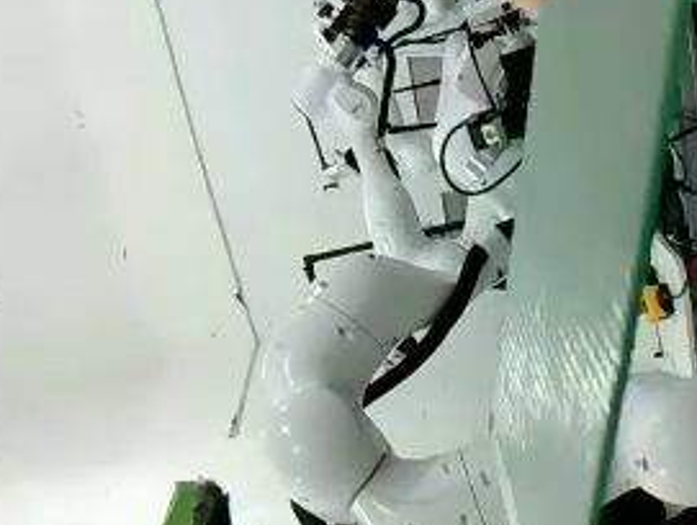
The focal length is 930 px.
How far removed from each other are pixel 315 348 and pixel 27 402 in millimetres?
5178

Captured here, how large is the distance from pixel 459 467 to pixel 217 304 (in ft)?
15.491

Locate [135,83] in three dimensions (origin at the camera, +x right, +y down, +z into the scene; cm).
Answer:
(-117.7, -96.1, 489.8)

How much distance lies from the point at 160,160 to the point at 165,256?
0.582m

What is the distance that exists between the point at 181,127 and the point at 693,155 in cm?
361.1

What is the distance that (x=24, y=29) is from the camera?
4737 millimetres

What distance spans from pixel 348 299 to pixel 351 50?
1.025m

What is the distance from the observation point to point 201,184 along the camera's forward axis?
5.158 metres

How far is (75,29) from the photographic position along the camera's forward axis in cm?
475.2

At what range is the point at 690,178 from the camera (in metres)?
1.863

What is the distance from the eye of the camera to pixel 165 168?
5.114m

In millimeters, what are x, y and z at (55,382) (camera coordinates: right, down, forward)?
(-1874, 759, 5666)

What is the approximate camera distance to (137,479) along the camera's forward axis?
4.643m

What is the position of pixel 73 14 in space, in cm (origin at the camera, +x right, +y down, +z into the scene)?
(-150.4, -131.4, 471.9)

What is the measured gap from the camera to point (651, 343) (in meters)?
2.257

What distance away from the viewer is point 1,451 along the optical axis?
16.825ft

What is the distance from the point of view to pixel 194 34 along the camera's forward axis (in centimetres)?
480.4
